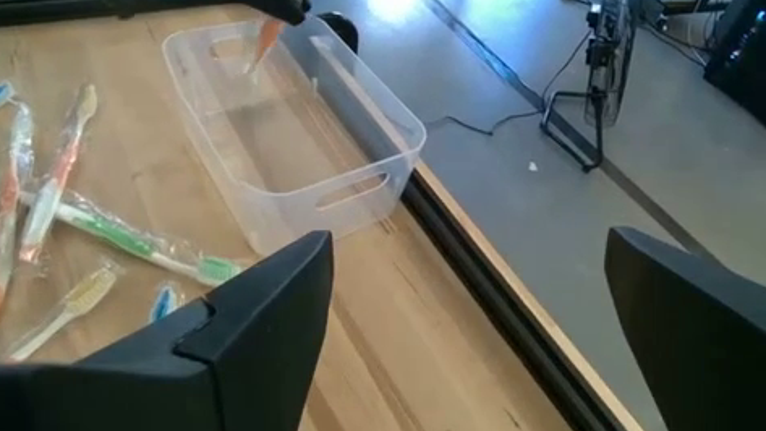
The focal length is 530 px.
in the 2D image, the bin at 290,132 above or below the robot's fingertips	above
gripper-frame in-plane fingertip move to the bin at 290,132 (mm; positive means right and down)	[-139, 92]
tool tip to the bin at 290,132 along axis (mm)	362
